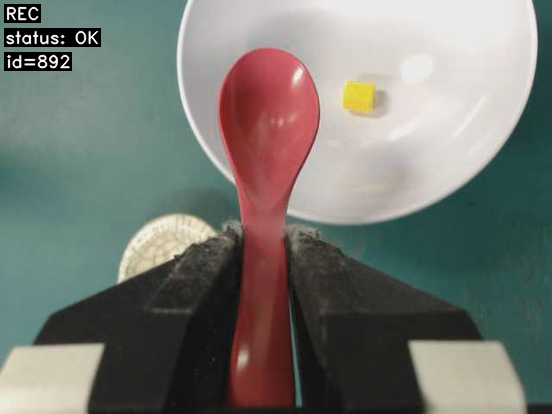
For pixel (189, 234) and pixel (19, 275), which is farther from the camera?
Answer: Pixel (19, 275).
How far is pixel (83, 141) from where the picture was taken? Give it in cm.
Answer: 32.8 centimeters.
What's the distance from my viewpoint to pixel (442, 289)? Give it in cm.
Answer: 28.2 centimeters.
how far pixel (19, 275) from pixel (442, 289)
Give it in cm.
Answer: 23.8 centimeters.
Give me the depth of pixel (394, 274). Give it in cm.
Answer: 28.8 centimeters.
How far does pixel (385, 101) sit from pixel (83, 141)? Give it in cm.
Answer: 17.4 centimeters.
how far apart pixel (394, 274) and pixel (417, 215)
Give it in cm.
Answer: 3.3 centimeters.
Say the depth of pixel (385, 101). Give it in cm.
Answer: 28.3 centimeters.
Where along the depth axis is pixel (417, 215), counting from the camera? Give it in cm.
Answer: 28.9 centimeters.
